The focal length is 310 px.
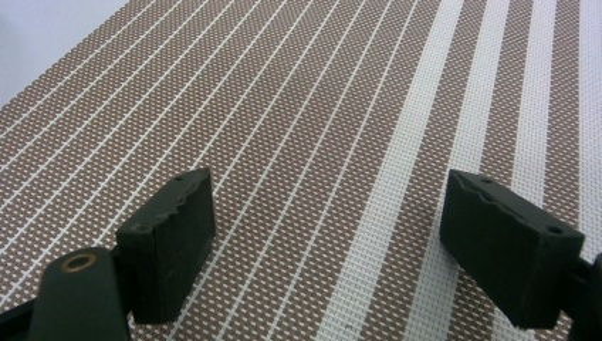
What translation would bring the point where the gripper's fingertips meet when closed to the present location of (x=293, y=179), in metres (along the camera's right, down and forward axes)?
(-0.011, -0.005, 0.002)

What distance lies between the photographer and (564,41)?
153mm

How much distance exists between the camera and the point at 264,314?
9.2 cm

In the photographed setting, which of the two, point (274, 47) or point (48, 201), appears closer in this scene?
point (48, 201)

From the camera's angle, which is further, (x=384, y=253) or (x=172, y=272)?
(x=384, y=253)

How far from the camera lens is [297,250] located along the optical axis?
0.334ft

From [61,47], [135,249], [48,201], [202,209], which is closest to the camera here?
[135,249]

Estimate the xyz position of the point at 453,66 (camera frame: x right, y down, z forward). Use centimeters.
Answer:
(7.2, -4.9, 14.4)

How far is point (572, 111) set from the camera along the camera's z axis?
0.132m

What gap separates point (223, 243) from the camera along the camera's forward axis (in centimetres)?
10.3

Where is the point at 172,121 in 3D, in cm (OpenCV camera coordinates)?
(-5.2, -2.0, 12.6)

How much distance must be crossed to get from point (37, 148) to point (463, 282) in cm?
15.8

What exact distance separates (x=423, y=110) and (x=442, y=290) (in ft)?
0.239

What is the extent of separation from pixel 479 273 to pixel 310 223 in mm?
52

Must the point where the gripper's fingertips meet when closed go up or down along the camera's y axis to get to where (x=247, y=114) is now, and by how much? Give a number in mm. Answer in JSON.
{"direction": "up", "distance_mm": 32}

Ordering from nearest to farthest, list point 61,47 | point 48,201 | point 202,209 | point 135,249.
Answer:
point 135,249
point 202,209
point 48,201
point 61,47

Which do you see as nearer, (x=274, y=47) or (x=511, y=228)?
(x=511, y=228)

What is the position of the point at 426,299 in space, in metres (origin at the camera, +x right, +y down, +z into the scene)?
(0.039, 0.040, 0.094)

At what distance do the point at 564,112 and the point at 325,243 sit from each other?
0.119m

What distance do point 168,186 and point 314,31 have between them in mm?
113

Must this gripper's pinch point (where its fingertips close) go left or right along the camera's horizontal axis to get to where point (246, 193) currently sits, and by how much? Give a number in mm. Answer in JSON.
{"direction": "left", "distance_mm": 28}

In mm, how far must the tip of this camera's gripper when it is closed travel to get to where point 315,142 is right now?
22

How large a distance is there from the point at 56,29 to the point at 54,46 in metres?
0.013

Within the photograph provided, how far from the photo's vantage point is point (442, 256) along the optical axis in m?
0.100

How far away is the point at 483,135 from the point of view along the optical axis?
0.410ft

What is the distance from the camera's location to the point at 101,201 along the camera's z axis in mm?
109

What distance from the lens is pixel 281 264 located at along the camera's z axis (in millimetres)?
100
